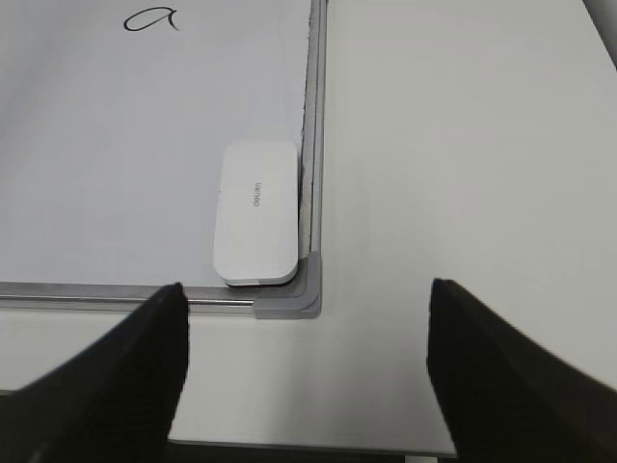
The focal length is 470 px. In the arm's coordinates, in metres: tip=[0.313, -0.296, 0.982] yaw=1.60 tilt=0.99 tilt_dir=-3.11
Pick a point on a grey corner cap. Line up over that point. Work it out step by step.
Grey corner cap: pixel (294, 301)
Where the gripper would land: (306, 433)
Offset right in the picture: about -0.006 m
Offset up in the picture: about 0.086 m
Picture right, in the arm's axes = (cos(yaw), sin(yaw)) = (cos(1.60), sin(1.60)) = (-0.029, 1.000)
Picture up, in the arm's axes = (-sin(yaw), cos(yaw)) = (-1.000, -0.029)
Move = offset right * picture right + offset up * picture up = -0.006 * (-0.029, 1.000) + 0.086 * (-1.000, -0.029) = (-0.086, -0.008) m
New position = tip + move = (0.313, -0.296) + (-0.086, -0.008) = (0.227, -0.304) m
Length of the move = sqrt((-0.086)^2 + (-0.008)^2) = 0.086 m
Lined up before the move (within 0.02 m)? 0.086 >= 0.02, so no
